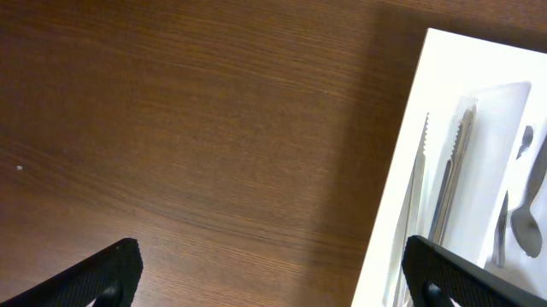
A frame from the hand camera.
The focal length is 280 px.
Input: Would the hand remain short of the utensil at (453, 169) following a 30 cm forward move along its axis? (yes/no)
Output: no
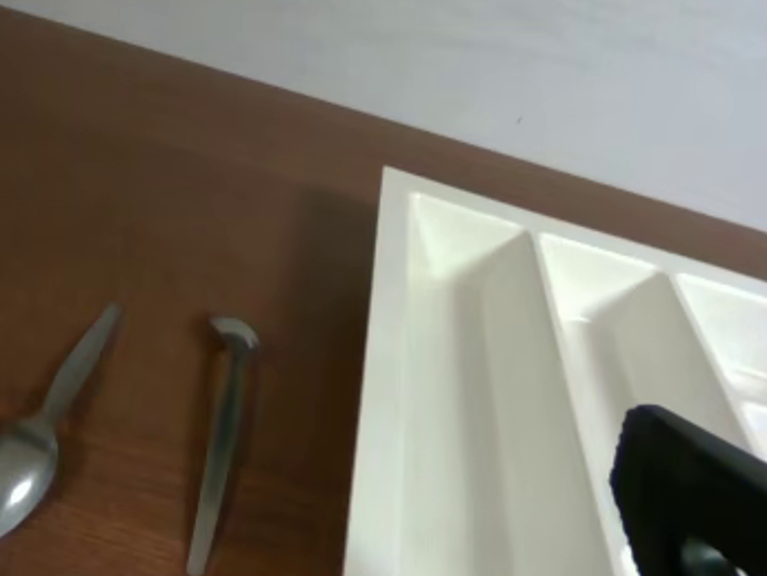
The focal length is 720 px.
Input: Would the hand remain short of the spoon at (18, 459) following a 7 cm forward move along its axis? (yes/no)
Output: yes
